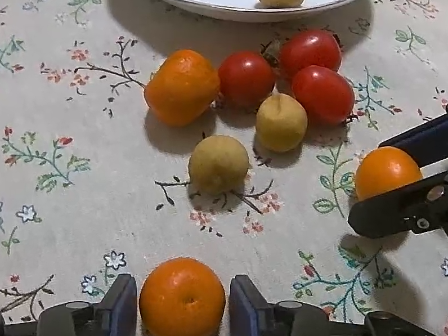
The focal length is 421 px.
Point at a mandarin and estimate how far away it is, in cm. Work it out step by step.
Position in the image: (182, 300)
Opposite edges: (140, 294), (223, 310)
Apparent size = sqrt((223 - 140)**2 + (310 - 294)**2) = 85 px
Physical size ~ 3.0 cm
Depth = focal length * physical size / apparent size = 421 * 3.0 / 85 = 14.9 cm
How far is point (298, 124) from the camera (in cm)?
18.7
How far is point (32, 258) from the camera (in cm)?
17.4
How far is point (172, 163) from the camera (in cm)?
19.7
